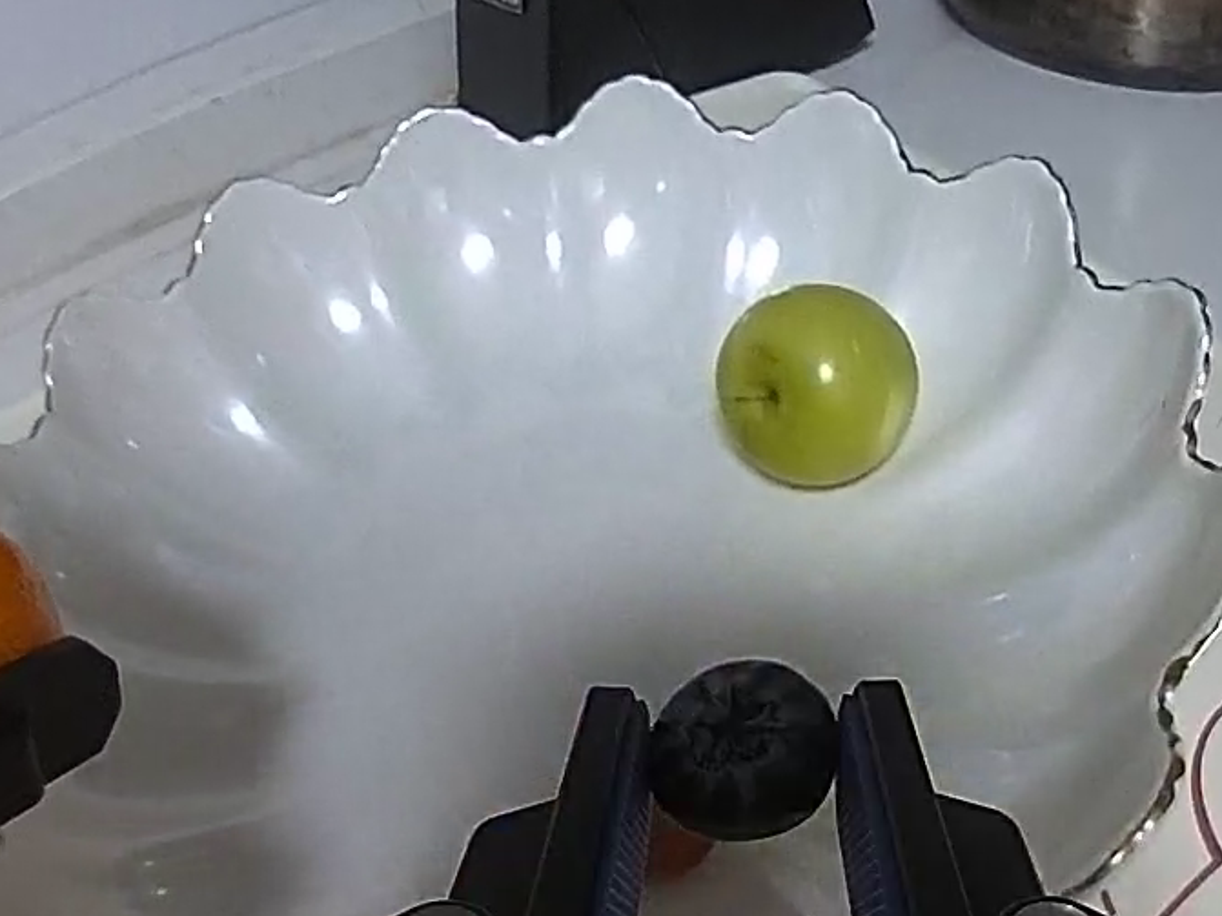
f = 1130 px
Which way should the green fruit at 818,365 slide to get farther from the centre of the photo, left or right?
A. right B. left
A.
Cropping away the lower part of the picture bit by bit, which of the small dark wrinkly berry-looking fruit at 747,743 or the green fruit at 818,365 is the last to remain?
A. the small dark wrinkly berry-looking fruit B. the green fruit
B.
